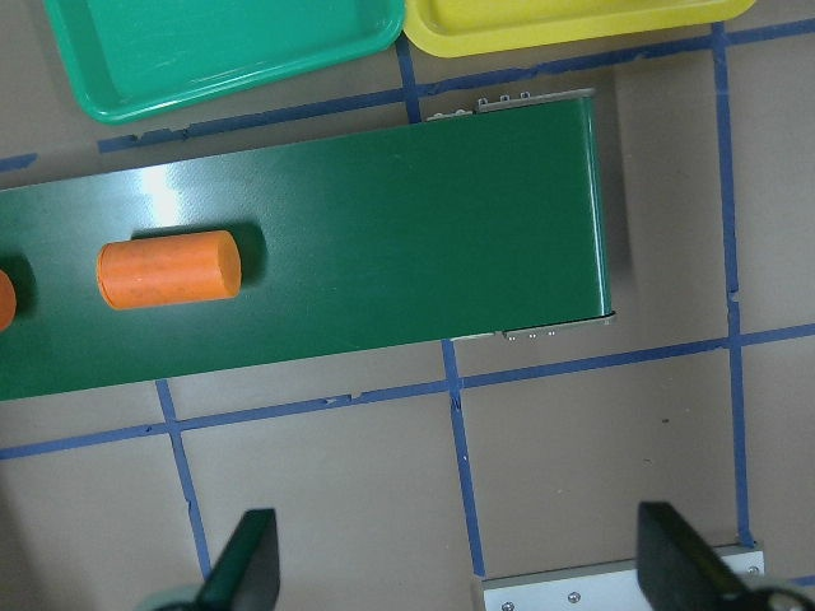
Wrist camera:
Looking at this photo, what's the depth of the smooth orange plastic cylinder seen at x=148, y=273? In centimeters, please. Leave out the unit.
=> 38.3
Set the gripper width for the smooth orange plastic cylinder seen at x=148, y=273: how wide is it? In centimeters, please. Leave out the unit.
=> 4.3
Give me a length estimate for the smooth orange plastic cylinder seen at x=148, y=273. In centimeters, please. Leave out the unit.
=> 9.0
